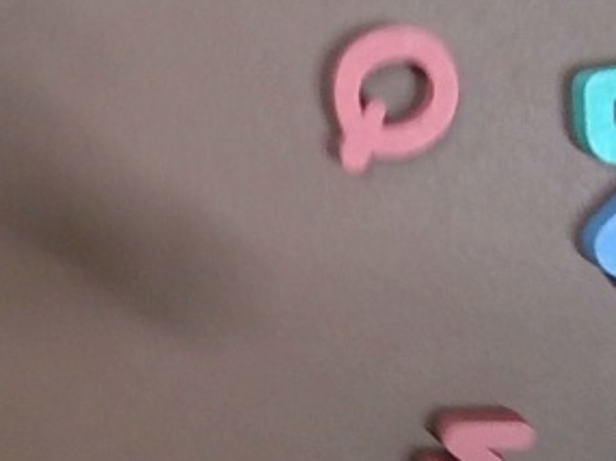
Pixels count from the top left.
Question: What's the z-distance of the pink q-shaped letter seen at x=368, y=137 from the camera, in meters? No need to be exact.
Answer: 0.22 m

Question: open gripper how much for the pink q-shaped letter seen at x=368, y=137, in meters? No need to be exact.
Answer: 0.03 m

